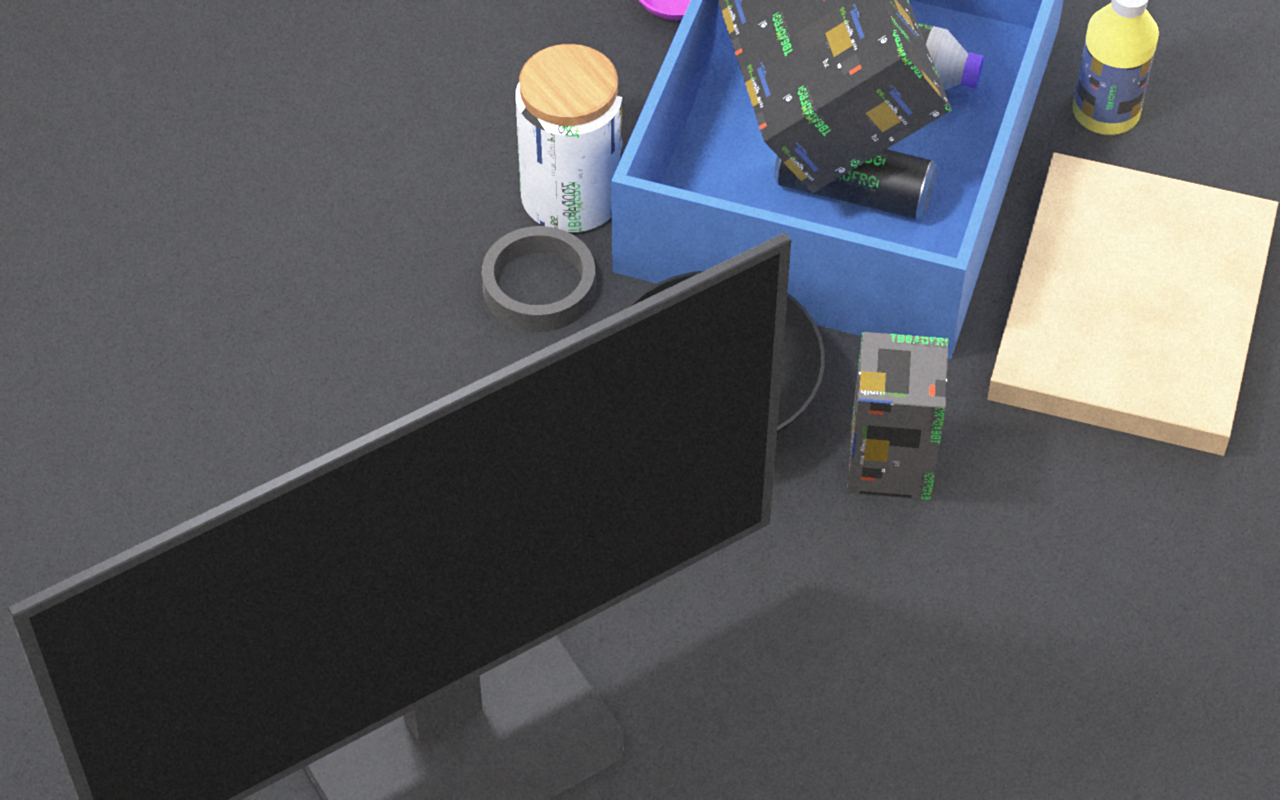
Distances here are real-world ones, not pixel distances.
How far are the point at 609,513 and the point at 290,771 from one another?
0.296 m

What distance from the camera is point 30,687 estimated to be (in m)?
2.049

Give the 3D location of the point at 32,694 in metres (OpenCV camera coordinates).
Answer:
(-0.467, 0.226, 2.045)

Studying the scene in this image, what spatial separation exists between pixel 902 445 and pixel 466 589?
16.28 inches

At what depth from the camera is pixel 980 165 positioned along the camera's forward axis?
2356 mm

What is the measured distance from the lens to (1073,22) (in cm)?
246.2

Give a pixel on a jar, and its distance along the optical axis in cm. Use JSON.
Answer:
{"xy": [568, 136], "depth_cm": 220.5}

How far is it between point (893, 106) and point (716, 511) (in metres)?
0.424

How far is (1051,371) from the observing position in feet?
7.192

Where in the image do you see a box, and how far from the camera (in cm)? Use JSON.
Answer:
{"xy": [1135, 303], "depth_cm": 223.4}

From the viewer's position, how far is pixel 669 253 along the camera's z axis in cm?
224.3

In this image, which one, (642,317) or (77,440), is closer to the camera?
(642,317)

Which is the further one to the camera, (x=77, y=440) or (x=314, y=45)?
(x=314, y=45)

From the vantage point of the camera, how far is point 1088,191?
2305 millimetres

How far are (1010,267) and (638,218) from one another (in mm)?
331

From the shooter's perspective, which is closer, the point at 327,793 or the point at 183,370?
the point at 327,793

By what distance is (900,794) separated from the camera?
6.550ft

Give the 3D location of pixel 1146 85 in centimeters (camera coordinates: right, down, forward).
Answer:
(44.8, -27.8, 235.3)

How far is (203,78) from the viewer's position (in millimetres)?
2419
